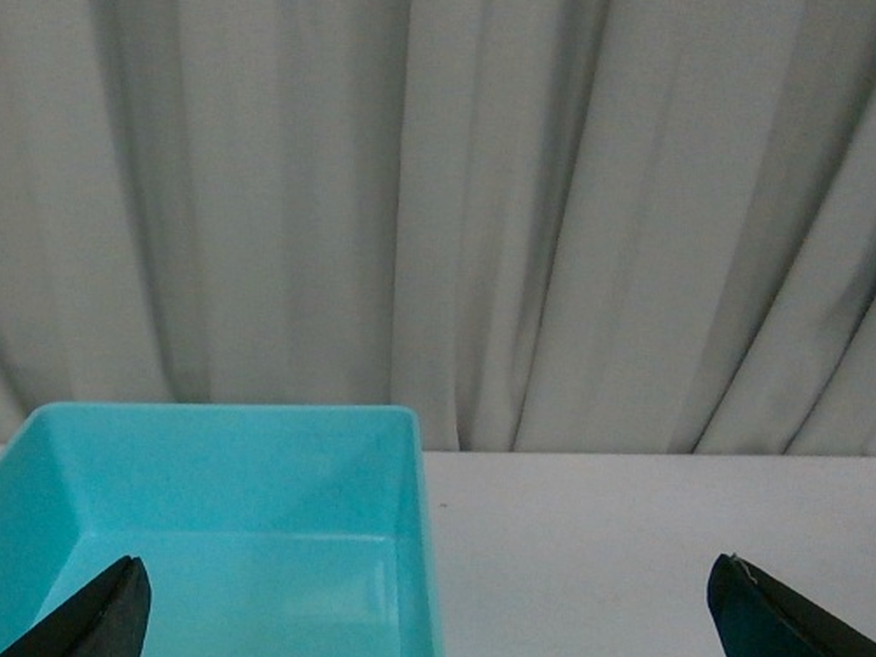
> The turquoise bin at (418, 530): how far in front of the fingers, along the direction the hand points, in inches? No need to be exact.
8 inches or so.
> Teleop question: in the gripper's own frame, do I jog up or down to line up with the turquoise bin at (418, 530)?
It's down in the gripper's frame.
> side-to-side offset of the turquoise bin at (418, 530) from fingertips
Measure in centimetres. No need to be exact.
About 2 centimetres right, I think.
